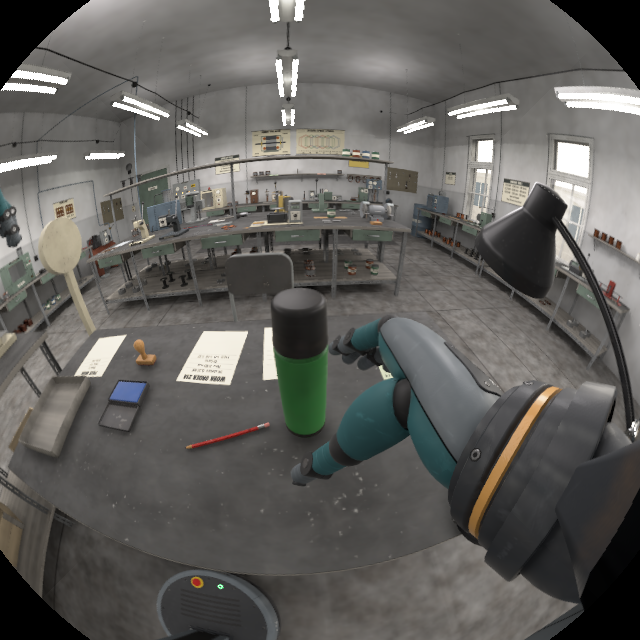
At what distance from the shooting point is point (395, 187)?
17.312ft

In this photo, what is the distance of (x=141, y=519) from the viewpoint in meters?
0.211

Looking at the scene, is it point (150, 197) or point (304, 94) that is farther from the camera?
point (150, 197)

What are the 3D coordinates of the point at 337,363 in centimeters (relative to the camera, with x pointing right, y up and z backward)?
(4.2, -10.5, -56.8)

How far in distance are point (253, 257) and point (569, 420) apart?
3.851 feet

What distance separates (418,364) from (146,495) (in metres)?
0.476

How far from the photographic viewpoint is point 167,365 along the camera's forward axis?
537mm

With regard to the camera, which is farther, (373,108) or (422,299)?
(373,108)

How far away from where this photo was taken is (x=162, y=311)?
7.661ft

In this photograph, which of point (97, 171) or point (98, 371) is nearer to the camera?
point (98, 371)

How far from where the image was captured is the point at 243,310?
234.8 centimetres

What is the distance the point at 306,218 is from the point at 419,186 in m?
4.676

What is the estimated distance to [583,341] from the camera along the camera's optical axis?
4.911ft

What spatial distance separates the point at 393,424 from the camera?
0.287ft

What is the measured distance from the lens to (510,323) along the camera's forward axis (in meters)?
2.175

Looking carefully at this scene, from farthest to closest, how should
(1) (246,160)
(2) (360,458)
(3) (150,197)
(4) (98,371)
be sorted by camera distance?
(3) (150,197) → (1) (246,160) → (4) (98,371) → (2) (360,458)

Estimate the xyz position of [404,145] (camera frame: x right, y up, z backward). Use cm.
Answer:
(216.4, 446.9, -466.2)

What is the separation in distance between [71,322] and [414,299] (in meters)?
4.762

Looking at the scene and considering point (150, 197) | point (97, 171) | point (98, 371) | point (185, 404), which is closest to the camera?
point (185, 404)

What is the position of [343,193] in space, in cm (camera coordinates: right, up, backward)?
(58.3, 314.0, -530.3)

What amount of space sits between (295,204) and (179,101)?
549.3cm

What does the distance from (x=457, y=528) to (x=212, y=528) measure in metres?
0.381

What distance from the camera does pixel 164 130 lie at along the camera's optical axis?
3657 millimetres
